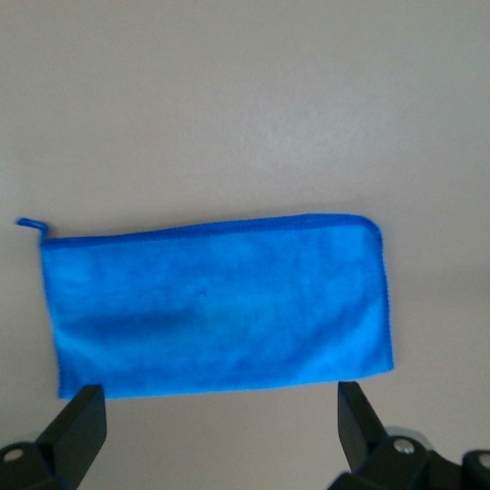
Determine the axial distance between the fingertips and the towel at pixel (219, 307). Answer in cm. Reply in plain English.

17.6 cm in the pointing direction.

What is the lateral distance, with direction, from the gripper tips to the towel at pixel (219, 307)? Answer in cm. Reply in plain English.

It comes to 1.1 cm to the left.

